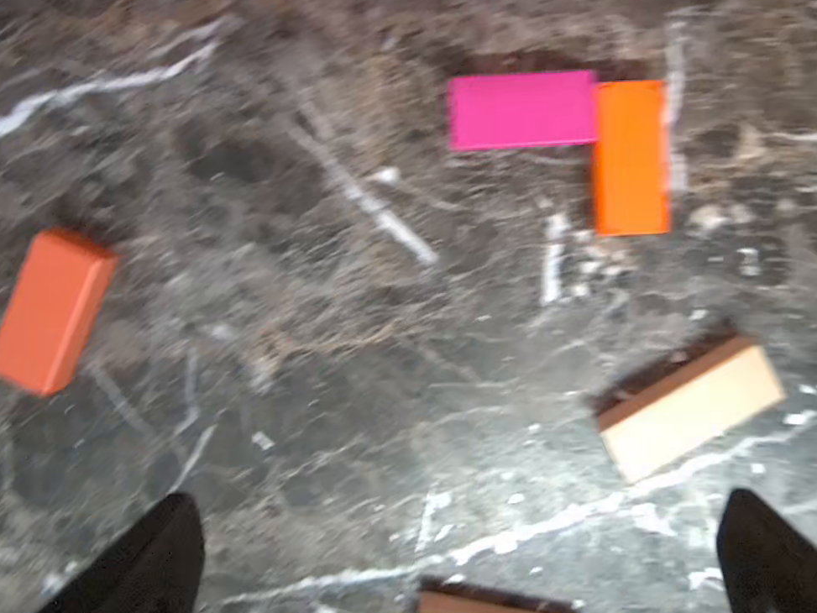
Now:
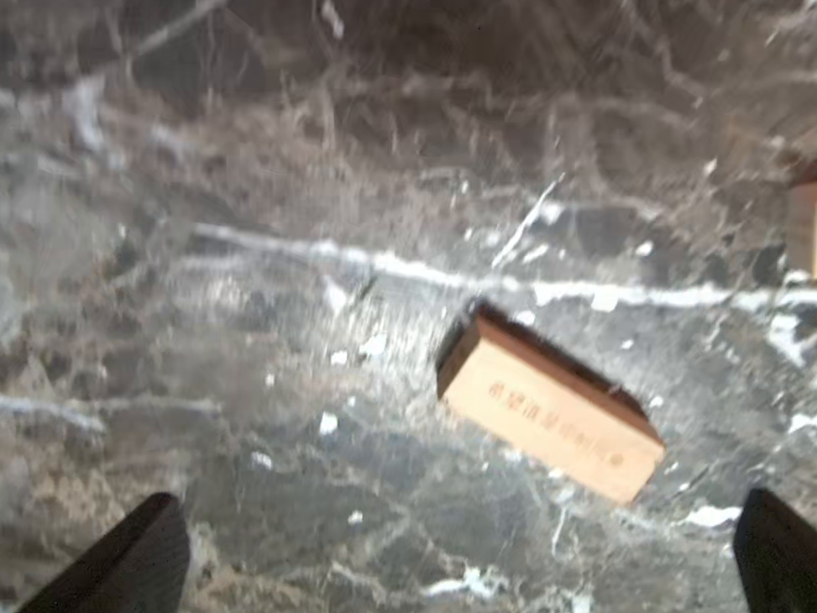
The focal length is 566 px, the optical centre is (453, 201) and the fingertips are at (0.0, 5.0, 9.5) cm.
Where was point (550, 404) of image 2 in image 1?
out of view
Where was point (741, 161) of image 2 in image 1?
[552, 416]
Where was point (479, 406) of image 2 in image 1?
out of view
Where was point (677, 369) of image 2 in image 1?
[581, 574]
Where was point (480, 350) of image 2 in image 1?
out of view
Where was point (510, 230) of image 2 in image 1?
[419, 523]
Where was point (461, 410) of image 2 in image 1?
out of view
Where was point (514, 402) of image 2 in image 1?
out of view
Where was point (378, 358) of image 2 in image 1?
out of view
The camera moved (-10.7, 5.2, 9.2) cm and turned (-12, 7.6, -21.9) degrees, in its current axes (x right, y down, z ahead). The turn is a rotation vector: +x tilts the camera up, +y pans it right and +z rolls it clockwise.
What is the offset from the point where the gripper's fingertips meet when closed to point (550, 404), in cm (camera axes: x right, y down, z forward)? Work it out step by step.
Same point in image 1: out of view, so can't triangulate
Estimated depth ≈ 17.8 cm
Right of the camera ≈ 3.1 cm
Down from the camera ≈ 6.0 cm
Offset = (right, down, depth) - fingertips = (3.1, 6.0, 17.8) - (0.0, 5.0, 9.5) = (3.1, 1.0, 8.3) cm
Between the fingers? no
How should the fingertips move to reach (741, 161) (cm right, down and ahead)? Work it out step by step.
Same point in image 1: (552, 416)
Lens distortion: small
With the camera's turn undone = (552, 416) rotated by (12, -7.6, 21.9) degrees = (414, 296)
Disparity in x = 414 - 741 = -327 px
Pixels from centre = 414 - 453 = -39 px
Depth = (focal length × move right - pixels from centre × move ahead) / disparity = (566 × (-10.7) - (-39) × 9.2) / (-327) = (-6056.2 - (-358.8)) / (-327) = -5697.4 / (-327) = 17.4 cm
Right of the camera = (x - centre x) × depth / focal length = (741 - 453) × 17.4 / 566 = 8.9 cm
Down from the camera = (y - centre y) × depth / focal length = (161 - 201) × 17.4 / 566 = -1.2 cm
Offset = (right, down, depth) - fingertips = (8.9, -1.2, 17.4) - (0.0, 5.0, 9.5) = (8.9, -6.2, 7.9) cm
Between the fingers? no
